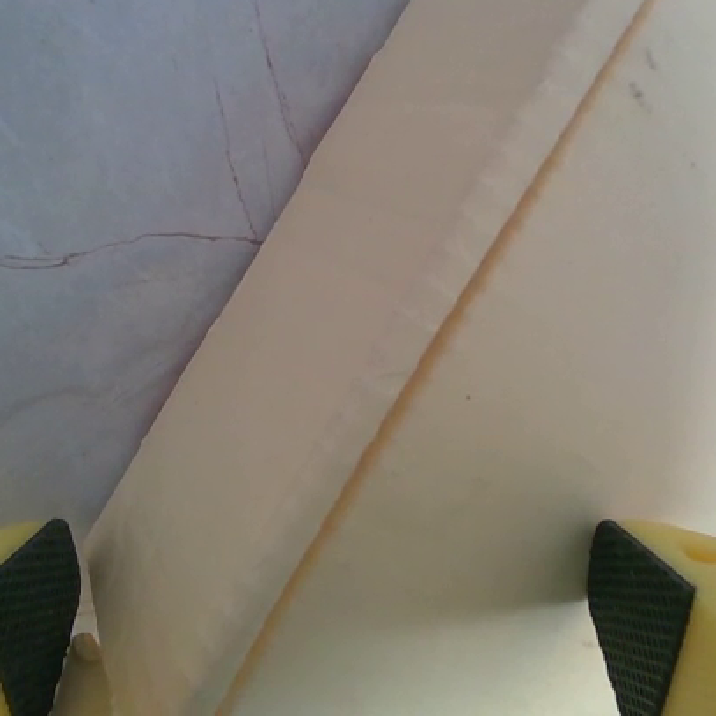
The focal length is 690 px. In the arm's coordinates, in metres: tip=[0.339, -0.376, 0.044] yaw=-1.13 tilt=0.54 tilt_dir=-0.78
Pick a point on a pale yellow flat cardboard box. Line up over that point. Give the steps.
Pale yellow flat cardboard box: at (616, 312)
Going straight down, the gripper lands at: (330, 557)
Error right in the image ≈ 0.029 m
Error up in the image ≈ 0.035 m
Image right, in the arm's axes = (cos(yaw), sin(yaw)) = (cos(-1.13), sin(-1.13)) = (0.427, -0.904)
Image up, in the arm's axes = (-sin(yaw), cos(yaw)) = (0.904, 0.427)
Move = error right · image right + error up · image up = 0.029 · (0.427, -0.904) + 0.035 · (0.904, 0.427) = (0.044, -0.011) m
Target = tip + move = (0.339, -0.376) + (0.044, -0.011) = (0.383, -0.387) m
Length of the move = √(0.044² + (-0.011)²) = 0.045 m
Lined up before moving (within 0.02 m)? 0.045 ≥ 0.02, so no
